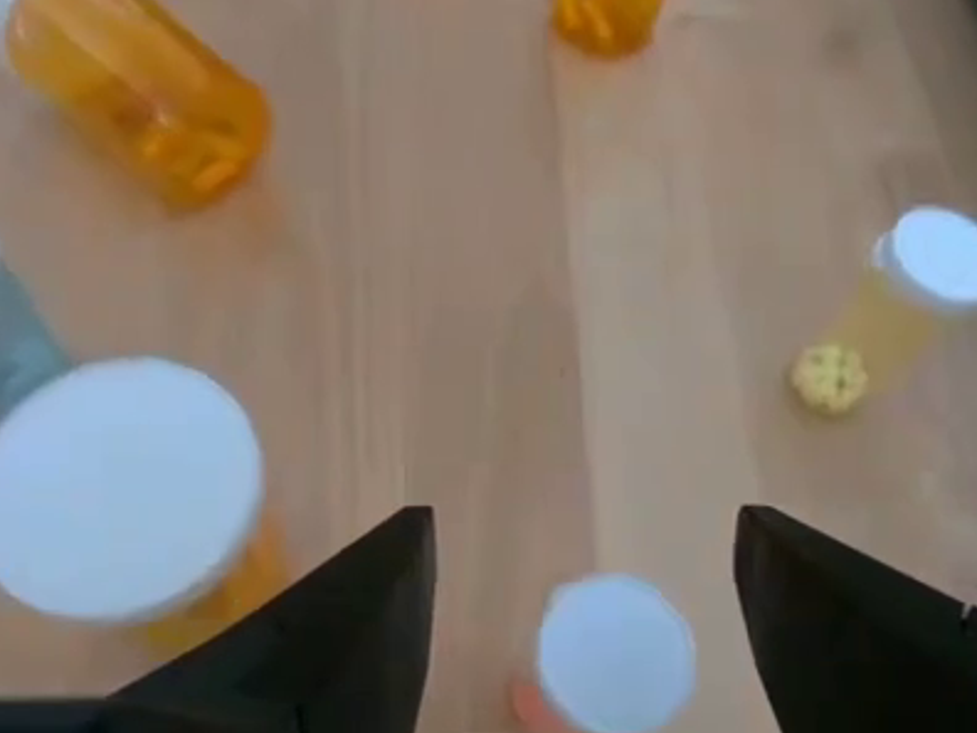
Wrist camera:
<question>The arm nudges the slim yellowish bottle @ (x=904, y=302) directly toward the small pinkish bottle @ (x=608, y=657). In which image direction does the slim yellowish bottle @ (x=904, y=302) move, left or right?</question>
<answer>Left.</answer>
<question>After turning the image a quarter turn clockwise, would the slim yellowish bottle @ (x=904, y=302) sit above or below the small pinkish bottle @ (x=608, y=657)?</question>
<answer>Below.</answer>
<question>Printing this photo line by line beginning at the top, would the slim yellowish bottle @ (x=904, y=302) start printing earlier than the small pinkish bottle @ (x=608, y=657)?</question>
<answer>Yes.</answer>
